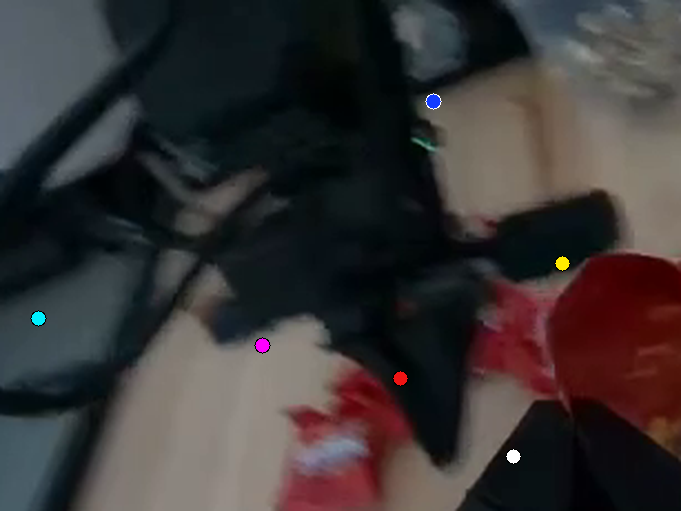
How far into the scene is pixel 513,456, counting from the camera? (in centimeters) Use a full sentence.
In this image, the depth of pixel 513,456 is roughly 7.9 centimeters.

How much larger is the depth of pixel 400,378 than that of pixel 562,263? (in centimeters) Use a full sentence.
The depth gap between pixel 562,263 and the farther pixel 400,378 is 5.5 centimeters.

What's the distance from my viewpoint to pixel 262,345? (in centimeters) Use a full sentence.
Looking through the camera, pixel 262,345 is about 57.9 centimeters away.

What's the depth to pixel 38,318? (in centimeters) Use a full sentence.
In this image, the depth of pixel 38,318 is roughly 290.1 centimeters.

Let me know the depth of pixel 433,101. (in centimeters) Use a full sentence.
The distance from the camera to pixel 433,101 is 68.5 centimeters.

